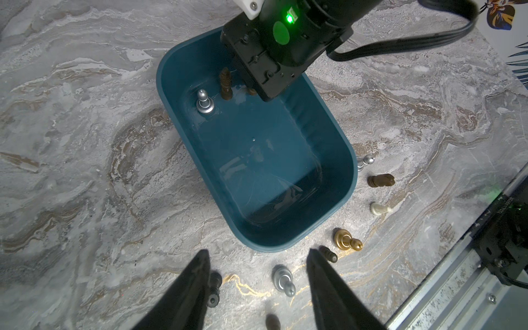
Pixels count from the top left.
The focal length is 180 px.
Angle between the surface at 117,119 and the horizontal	0°
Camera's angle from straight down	14°
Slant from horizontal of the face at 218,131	1°
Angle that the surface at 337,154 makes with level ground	85°
